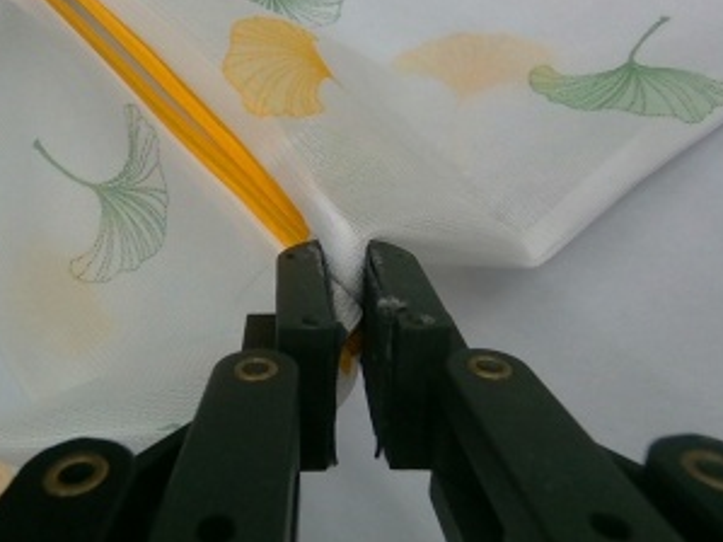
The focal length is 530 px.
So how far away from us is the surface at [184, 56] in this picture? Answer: I'd estimate 0.138 m.
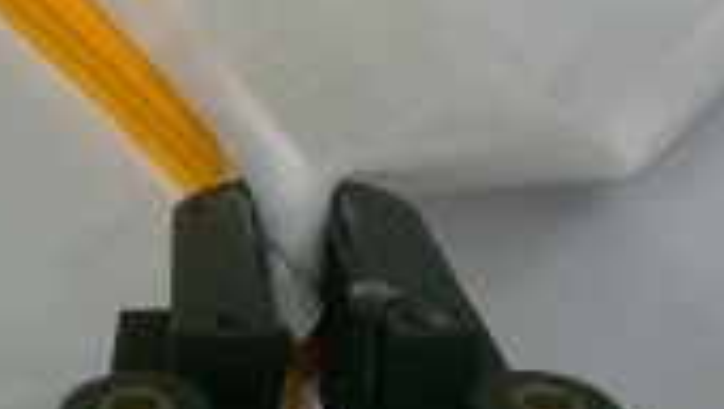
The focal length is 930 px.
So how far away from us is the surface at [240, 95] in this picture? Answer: I'd estimate 0.126 m.
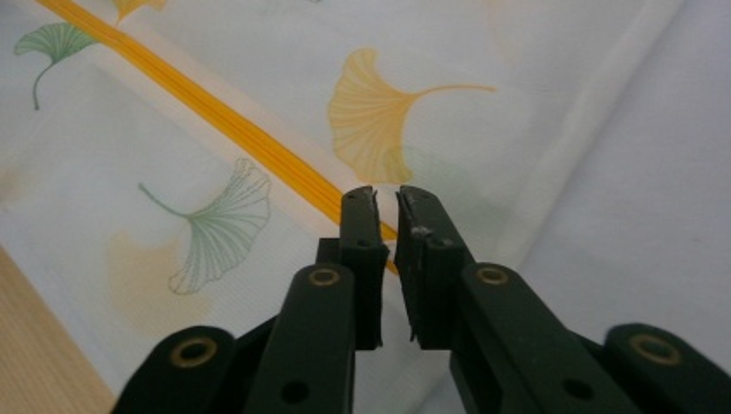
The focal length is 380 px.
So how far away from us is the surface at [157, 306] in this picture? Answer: I'd estimate 0.141 m.
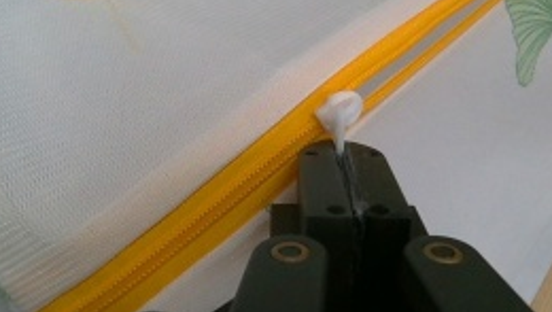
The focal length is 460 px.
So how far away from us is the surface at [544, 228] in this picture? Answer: I'd estimate 0.199 m.
